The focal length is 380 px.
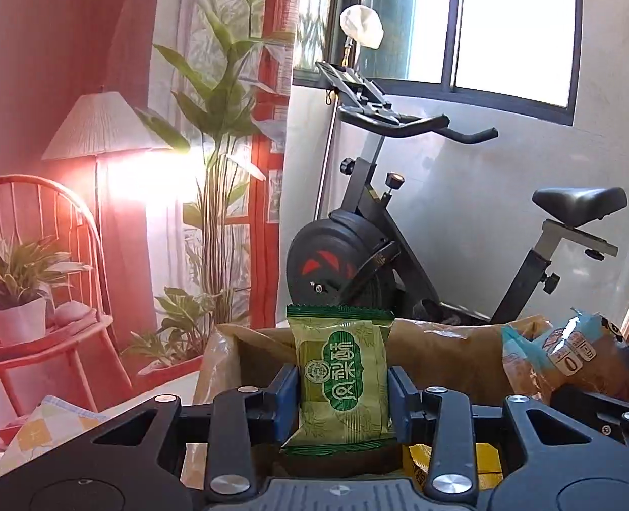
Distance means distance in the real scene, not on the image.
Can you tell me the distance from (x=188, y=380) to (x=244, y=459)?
3.302 feet

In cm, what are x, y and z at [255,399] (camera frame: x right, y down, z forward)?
(-1.8, 4.2, 10.5)

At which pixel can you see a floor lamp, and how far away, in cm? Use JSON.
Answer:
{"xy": [106, 124], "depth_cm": 62.3}

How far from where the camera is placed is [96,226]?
67.6cm

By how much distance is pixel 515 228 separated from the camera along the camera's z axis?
3.546 ft

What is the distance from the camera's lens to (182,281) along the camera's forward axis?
0.88 meters

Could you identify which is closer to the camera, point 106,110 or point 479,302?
point 106,110

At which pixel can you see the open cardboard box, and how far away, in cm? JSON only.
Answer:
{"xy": [449, 347], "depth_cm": 30.3}

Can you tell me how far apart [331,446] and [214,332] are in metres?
0.19

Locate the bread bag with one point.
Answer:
(570, 352)

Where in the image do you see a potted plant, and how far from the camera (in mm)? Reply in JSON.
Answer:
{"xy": [20, 296], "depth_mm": 577}

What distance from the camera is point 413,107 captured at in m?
1.26

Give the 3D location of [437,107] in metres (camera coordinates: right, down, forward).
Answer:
(0.415, -0.521, 1.195)

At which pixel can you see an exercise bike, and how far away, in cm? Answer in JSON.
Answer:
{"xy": [399, 245], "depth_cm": 110.4}

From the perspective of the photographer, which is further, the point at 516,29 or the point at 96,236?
the point at 516,29

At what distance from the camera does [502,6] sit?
3.477 ft

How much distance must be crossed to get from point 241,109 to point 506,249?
2.948 ft

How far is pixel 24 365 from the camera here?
0.60 m

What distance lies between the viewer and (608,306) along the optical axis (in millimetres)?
883

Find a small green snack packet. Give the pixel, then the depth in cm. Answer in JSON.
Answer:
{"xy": [341, 377], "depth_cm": 13.5}

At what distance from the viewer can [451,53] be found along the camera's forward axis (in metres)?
1.25

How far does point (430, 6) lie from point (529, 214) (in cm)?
97.5

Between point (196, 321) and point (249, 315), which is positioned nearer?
point (196, 321)
